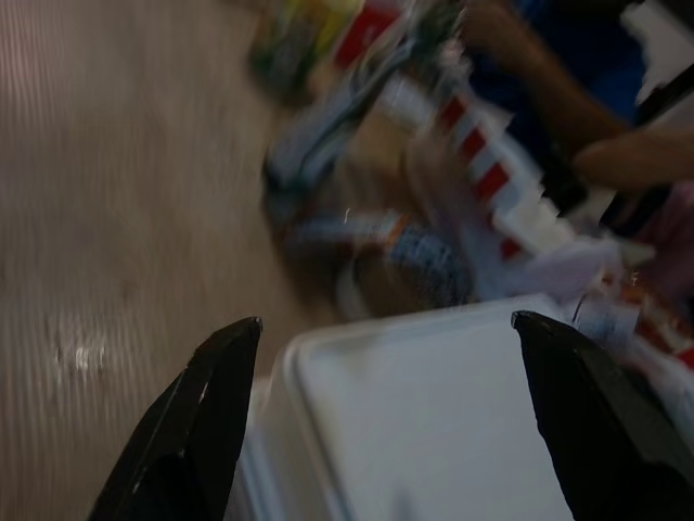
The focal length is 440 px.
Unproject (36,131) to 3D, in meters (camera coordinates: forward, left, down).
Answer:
(0.242, 0.175, -0.069)

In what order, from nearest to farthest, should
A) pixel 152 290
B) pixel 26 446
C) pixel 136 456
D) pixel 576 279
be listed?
pixel 136 456 < pixel 26 446 < pixel 152 290 < pixel 576 279

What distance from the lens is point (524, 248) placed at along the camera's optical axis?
33.6 cm

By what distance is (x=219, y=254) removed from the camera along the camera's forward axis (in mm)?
272

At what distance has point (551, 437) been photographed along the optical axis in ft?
0.292

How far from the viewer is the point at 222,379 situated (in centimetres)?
8.3

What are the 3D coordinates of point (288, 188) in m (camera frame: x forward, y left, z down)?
(0.311, 0.042, -0.048)

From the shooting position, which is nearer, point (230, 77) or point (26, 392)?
point (26, 392)

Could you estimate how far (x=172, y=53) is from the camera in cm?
35.5

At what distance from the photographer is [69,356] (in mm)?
191

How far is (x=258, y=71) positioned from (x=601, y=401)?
41.5 centimetres

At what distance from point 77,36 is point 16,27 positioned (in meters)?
0.035

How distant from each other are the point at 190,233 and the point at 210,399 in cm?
20.8

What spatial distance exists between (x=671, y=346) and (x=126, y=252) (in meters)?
0.386

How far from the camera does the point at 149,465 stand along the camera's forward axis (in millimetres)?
63

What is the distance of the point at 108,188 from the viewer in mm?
251

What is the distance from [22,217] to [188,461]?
0.205 meters

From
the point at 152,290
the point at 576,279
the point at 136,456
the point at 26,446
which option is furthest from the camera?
the point at 576,279

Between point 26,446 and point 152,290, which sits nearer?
point 26,446

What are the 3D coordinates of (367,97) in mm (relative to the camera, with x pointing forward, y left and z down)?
(279, -12, -101)

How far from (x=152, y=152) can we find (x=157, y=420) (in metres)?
0.255

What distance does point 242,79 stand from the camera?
39.1 cm

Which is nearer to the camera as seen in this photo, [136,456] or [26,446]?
[136,456]
